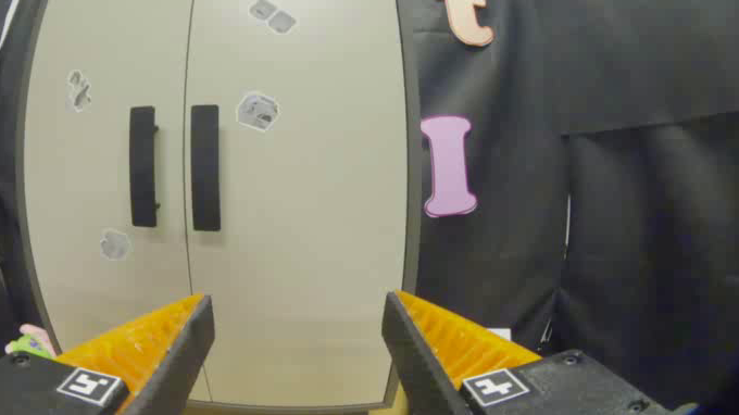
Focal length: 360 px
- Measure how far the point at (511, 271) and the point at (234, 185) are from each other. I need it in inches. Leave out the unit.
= 34.4
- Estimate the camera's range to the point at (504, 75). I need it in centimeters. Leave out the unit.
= 87.2
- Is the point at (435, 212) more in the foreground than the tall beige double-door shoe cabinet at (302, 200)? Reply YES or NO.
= NO.
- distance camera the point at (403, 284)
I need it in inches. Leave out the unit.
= 15.2
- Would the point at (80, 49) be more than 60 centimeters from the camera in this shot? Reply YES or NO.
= NO.
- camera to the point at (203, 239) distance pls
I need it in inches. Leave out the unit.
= 13.3
